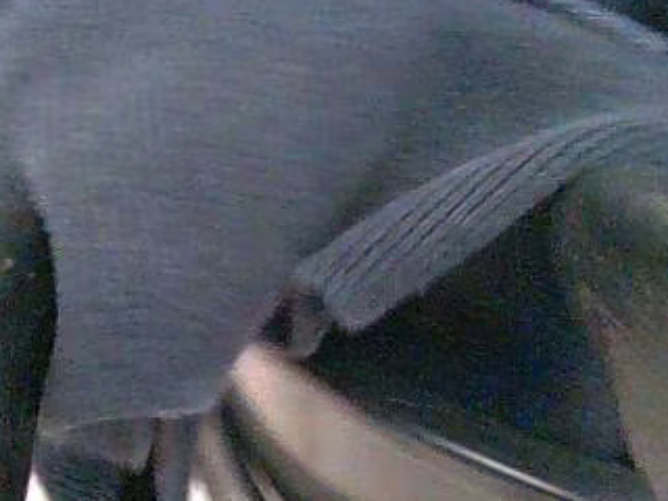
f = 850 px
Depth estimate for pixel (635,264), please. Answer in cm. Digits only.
8.7
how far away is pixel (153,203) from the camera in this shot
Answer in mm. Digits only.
86
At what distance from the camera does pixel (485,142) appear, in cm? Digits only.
10.1
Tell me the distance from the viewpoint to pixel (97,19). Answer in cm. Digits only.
9.0
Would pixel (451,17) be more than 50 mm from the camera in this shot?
Yes
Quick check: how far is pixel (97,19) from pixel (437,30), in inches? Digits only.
1.5
